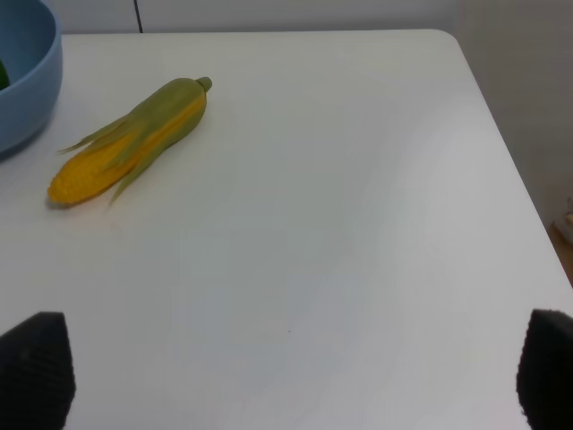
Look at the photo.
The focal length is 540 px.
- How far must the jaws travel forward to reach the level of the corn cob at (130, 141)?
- Moving straight along its axis, the tool tip reaches the level of the corn cob at (130, 141) after 360 millimeters.
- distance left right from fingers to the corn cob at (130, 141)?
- With respect to the gripper tips, the lateral displacement of the corn cob at (130, 141) is 137 millimeters to the left.
